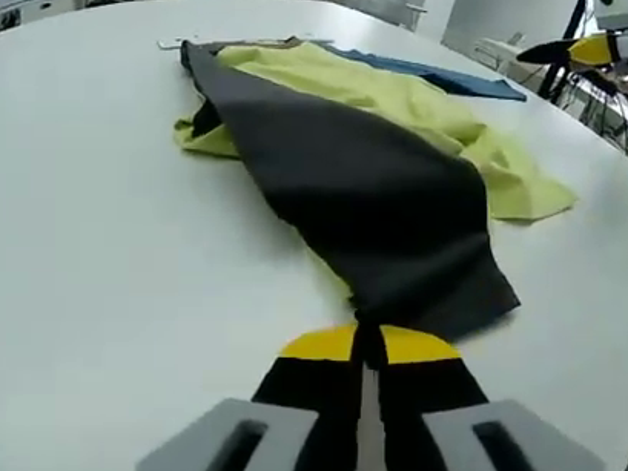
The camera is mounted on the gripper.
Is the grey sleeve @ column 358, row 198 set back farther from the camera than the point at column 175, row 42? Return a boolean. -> False
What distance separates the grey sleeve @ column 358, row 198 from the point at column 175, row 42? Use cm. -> About 41.0 cm.
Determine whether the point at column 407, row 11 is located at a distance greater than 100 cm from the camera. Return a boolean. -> True
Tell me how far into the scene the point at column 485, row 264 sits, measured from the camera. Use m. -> About 0.149 m.
